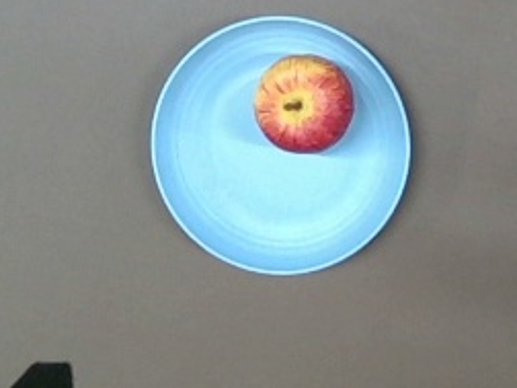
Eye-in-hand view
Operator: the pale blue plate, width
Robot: roughly 19.8 cm
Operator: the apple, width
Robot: roughly 7.0 cm
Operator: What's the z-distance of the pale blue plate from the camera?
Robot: roughly 63.1 cm
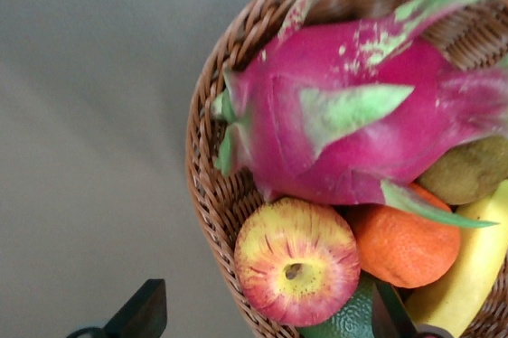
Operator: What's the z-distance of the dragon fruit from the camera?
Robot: roughly 13.4 cm
